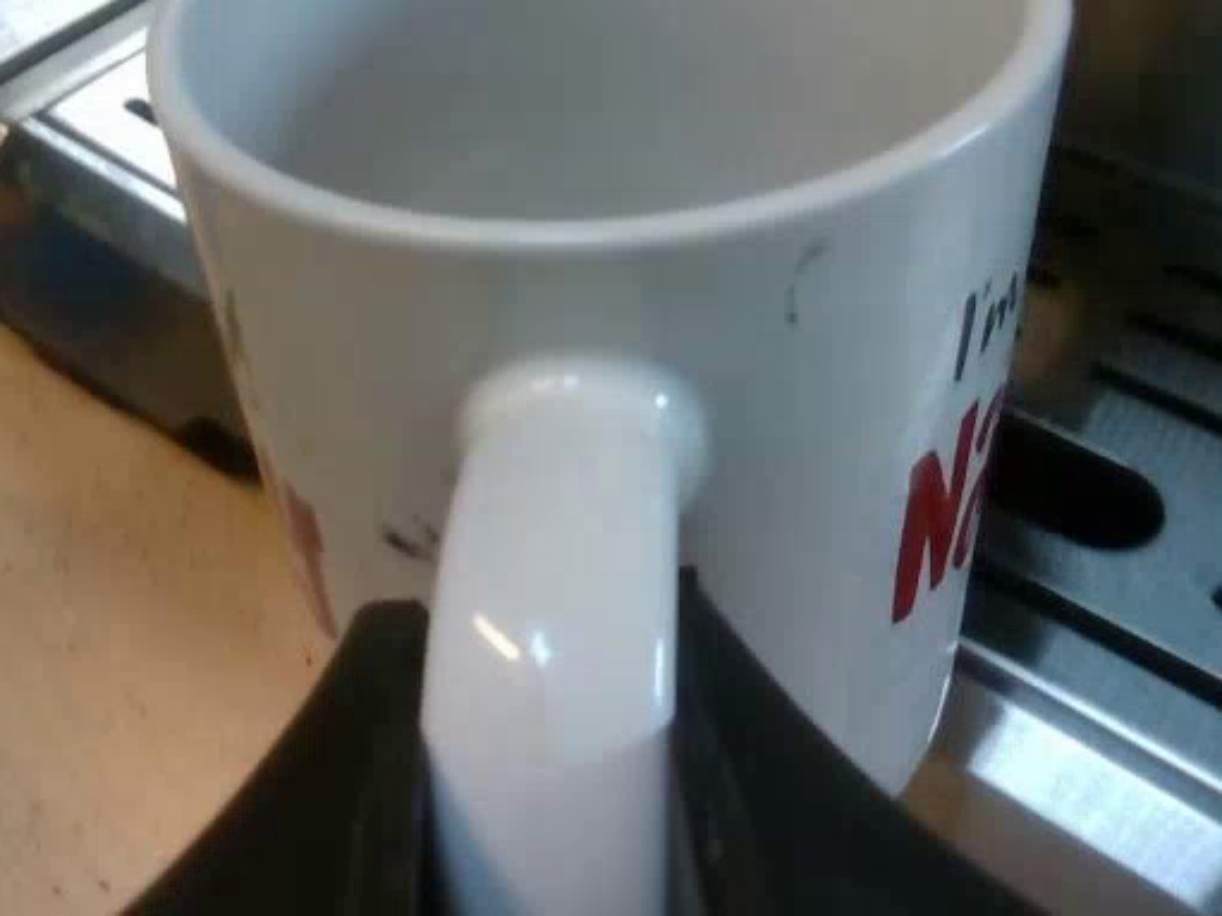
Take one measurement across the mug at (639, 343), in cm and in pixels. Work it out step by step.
True span ≈ 7.4 cm
Edge pixels: (261, 454), (1030, 230)
Span in the image = √((1030 − 261)² + (454 − 230)²) = 801 px
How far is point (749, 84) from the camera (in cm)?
17.0
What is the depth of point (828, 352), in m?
0.11
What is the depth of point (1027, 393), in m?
0.24
